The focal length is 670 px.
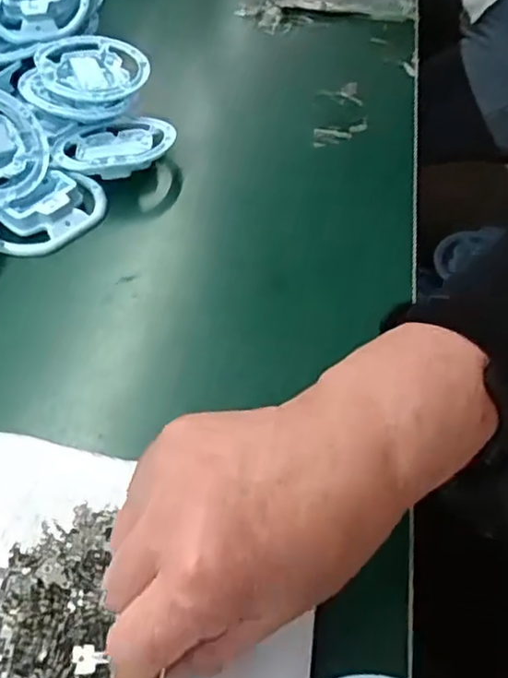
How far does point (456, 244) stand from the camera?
0.988 meters

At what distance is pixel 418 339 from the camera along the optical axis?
308mm

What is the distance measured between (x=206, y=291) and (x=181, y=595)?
0.267 meters

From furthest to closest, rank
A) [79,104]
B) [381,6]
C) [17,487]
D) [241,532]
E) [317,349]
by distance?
[381,6] → [79,104] → [317,349] → [17,487] → [241,532]

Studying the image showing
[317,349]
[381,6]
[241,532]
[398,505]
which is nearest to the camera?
[241,532]

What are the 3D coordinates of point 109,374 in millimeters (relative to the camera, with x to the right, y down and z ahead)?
(-95, 23, 430)

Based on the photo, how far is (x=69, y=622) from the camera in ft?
0.981

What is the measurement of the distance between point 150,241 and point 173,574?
0.317 m

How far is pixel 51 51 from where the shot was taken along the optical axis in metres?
0.601

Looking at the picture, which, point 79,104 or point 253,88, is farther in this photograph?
point 253,88

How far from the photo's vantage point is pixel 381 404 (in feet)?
0.920

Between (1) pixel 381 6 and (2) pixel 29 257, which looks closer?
(2) pixel 29 257

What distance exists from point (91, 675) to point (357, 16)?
711 mm

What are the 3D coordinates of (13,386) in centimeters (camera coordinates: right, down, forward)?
(-15.4, 3.0, 41.5)

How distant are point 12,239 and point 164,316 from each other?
0.156 metres

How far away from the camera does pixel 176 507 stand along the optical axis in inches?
9.91

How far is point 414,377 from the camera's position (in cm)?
29.0

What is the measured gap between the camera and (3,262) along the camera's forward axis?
0.497m

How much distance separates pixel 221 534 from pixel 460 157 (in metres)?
0.828

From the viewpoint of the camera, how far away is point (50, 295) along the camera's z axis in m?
0.475

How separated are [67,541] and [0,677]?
0.062m

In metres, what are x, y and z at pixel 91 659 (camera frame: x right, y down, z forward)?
(-0.070, 0.136, 0.290)

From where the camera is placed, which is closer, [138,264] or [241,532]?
[241,532]
